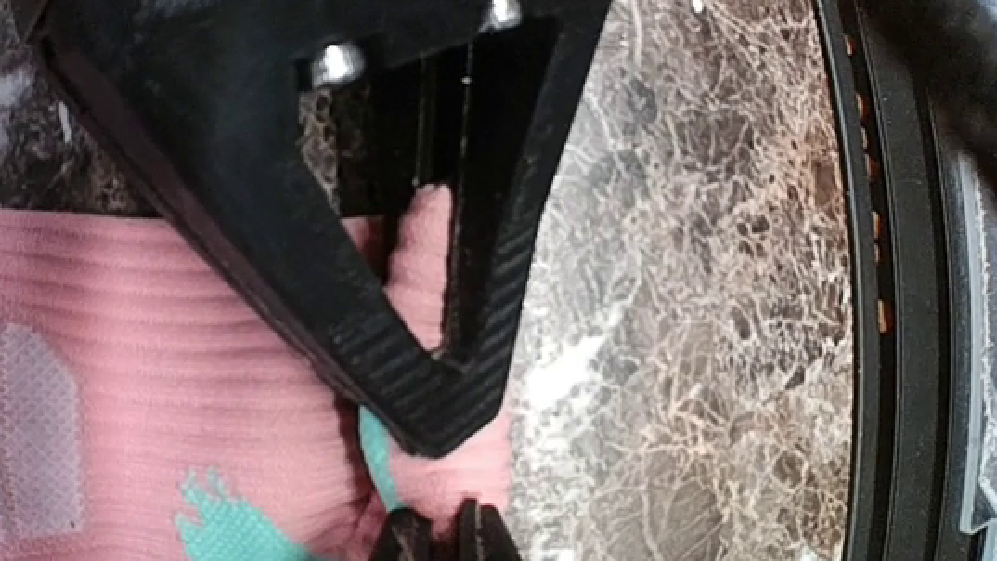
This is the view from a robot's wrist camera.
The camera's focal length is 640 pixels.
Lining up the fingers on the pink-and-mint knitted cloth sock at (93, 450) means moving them 6.0 cm left and 0.9 cm up.
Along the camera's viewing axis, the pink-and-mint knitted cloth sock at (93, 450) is 9.3 cm out.
